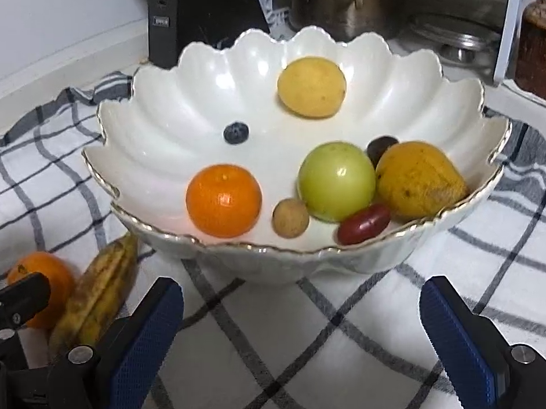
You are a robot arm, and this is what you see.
> to bring the black knife block seen at (210, 5) to the green apple, closer to camera or farther from camera?
closer
> in the picture, is the black knife block seen at (210, 5) down or up relative to the green apple?
up
> Is the green apple too big across to fit between gripper fingers set to 3 cm? (Y/N)
Y
> quick one: does the black knife block seen at (210, 5) move right or left to get to the green apple?
right
